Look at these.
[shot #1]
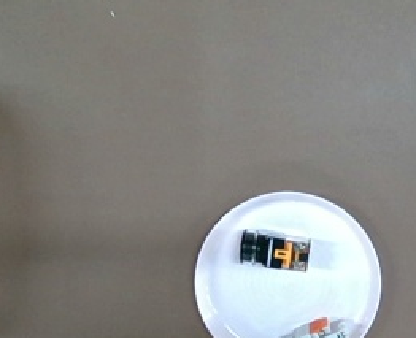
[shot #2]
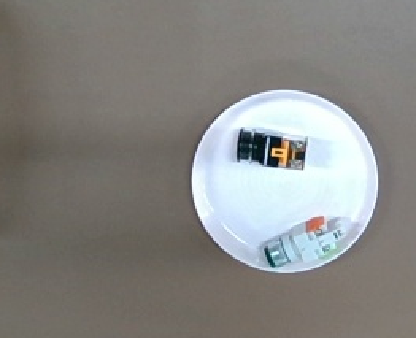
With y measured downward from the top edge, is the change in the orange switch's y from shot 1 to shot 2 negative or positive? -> Negative.
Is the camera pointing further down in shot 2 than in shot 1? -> Yes.
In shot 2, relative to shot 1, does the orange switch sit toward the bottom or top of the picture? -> Top.
